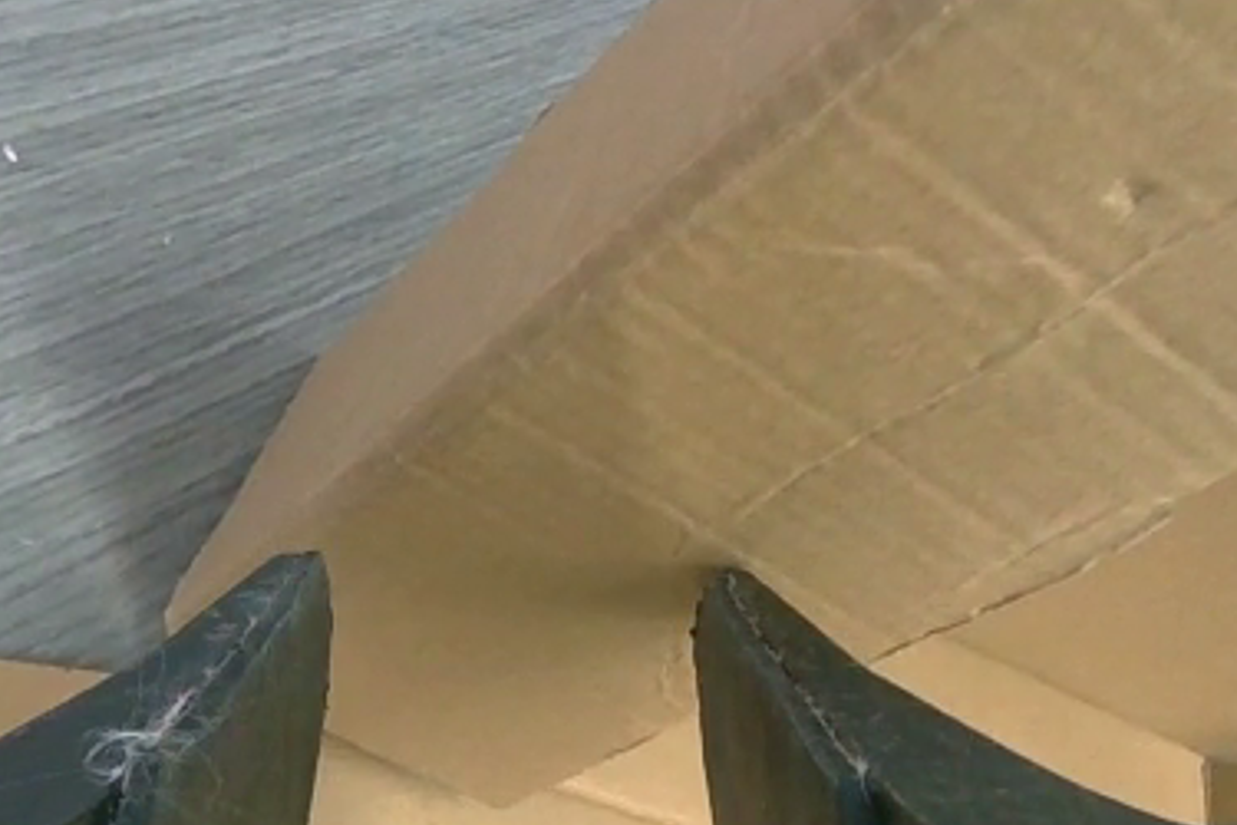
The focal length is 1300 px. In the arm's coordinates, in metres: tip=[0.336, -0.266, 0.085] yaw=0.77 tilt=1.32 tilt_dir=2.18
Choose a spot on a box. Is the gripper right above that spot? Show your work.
Box: pixel (1040, 262)
Spot straight below the gripper: (496, 579)
Error right in the picture ≈ 0.012 m
Error up in the picture ≈ 0.014 m
Picture right, in the arm's axes = (cos(yaw), sin(yaw)) = (cos(0.77), sin(0.77)) = (0.718, 0.696)
Picture up, in the arm's axes = (-sin(yaw), cos(yaw)) = (-0.696, 0.718)
Move = error right × picture right + error up × picture up = 0.012 × (0.718, 0.696) + 0.014 × (-0.696, 0.718) = (-0.001, 0.018) m
Goal = tip + move = (0.336, -0.266) + (-0.001, 0.018) = (0.335, -0.248) m
Length of the move = √((-0.001)² + 0.018²) = 0.018 m
Lined up (within 0.02 m)? 0.018 < 0.02, so yes
